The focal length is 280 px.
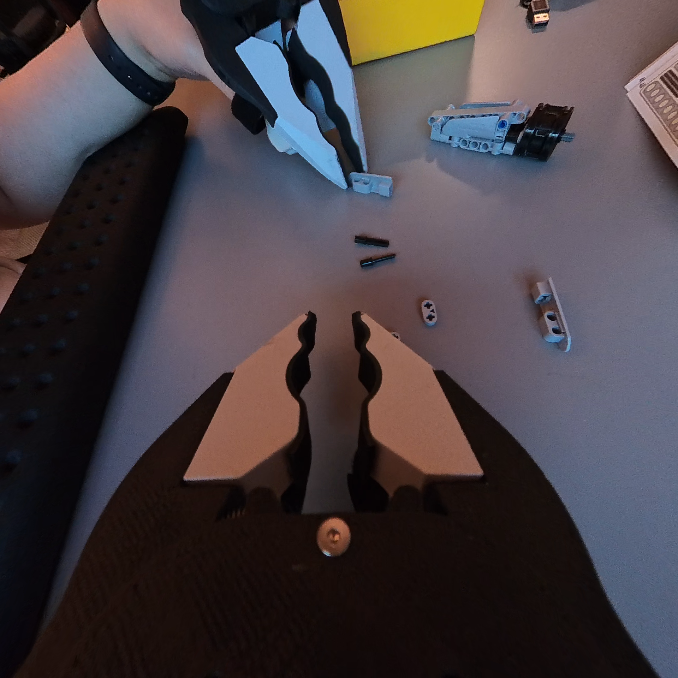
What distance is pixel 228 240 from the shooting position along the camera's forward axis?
22.3 centimetres

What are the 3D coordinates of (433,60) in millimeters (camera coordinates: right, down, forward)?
(93, -274, 280)

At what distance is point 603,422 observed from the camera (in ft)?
0.43

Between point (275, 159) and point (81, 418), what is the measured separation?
0.24 m

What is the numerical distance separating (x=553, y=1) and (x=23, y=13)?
2611mm

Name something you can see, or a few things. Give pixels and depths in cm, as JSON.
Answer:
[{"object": "black studded mat", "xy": [73, 256], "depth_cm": 20.9}, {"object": "yellow box", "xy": [411, 29], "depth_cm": 27.5}, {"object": "small grey two-hole link", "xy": [428, 312], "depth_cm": 16.6}]

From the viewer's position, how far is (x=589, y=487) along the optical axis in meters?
0.12

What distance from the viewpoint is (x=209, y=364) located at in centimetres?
17.9

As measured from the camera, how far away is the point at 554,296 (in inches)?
5.86

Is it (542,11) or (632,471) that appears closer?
(632,471)

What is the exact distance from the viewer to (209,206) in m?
0.24

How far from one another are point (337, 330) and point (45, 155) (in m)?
0.31

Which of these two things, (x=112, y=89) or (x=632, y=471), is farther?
(x=112, y=89)

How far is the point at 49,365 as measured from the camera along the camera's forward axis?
171 millimetres

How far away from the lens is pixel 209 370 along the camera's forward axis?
0.18 m

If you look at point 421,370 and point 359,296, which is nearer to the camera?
point 421,370

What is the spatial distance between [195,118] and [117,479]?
1.159 ft

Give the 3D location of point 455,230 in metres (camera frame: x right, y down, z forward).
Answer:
(0.078, -0.073, 0.192)
